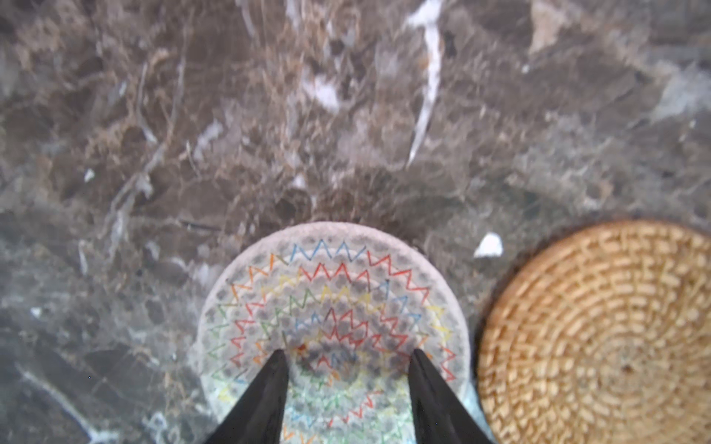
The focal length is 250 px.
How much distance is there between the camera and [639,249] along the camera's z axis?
8.9cm

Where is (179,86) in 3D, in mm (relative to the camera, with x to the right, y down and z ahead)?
(-62, -47, 92)

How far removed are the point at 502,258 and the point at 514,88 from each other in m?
0.058

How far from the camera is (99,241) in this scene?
101mm

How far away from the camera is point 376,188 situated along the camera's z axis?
0.093m

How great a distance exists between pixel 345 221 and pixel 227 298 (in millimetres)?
54

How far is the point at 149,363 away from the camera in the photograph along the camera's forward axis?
10.7 centimetres

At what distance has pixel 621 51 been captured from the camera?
8.6cm

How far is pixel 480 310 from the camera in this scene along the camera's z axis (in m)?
0.098

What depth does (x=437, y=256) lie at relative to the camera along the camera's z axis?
0.315ft

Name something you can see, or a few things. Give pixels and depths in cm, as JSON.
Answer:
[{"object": "rattan coaster", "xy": [600, 330], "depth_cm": 9.3}, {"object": "off-white coaster", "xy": [334, 276], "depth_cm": 9.2}]

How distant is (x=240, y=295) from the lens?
96mm

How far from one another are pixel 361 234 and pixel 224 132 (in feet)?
0.203

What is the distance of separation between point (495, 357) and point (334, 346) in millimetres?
62

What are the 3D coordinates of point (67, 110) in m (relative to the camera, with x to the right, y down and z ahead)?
(-0.106, -0.040, 0.095)
